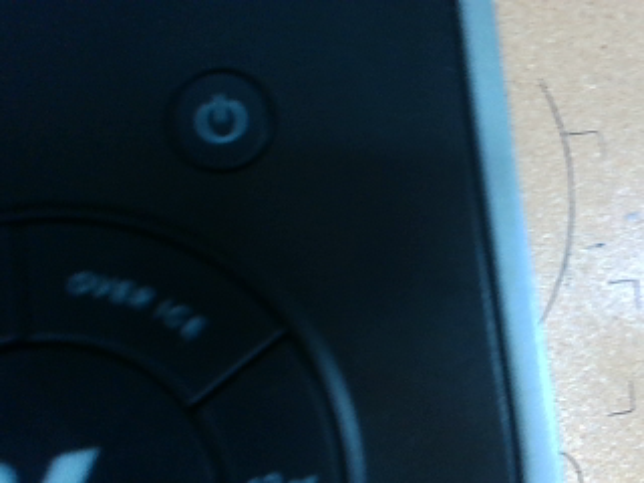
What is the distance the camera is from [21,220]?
69 millimetres

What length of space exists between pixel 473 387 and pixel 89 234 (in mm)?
48

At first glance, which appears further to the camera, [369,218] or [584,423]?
[584,423]

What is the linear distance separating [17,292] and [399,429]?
0.149 ft

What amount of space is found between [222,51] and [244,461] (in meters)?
0.048

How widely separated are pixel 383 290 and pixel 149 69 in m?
0.038

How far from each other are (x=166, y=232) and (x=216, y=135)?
1.3 centimetres

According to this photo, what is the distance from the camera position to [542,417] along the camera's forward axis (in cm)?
7.4

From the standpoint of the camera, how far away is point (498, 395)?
0.074 metres

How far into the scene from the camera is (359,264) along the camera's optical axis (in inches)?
2.88

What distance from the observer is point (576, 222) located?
0.397 metres

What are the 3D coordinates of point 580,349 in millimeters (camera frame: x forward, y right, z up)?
(391, 157, -68)

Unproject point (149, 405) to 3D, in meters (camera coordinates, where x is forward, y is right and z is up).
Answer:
(0.068, -0.020, -0.018)

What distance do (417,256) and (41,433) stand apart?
0.046m

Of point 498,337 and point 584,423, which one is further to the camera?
point 584,423

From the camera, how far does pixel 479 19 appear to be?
0.078m

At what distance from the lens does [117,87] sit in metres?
0.072

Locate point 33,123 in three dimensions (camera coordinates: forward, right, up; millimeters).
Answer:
(71, -34, 13)

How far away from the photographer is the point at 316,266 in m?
0.072

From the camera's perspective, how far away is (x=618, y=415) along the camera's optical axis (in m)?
0.392
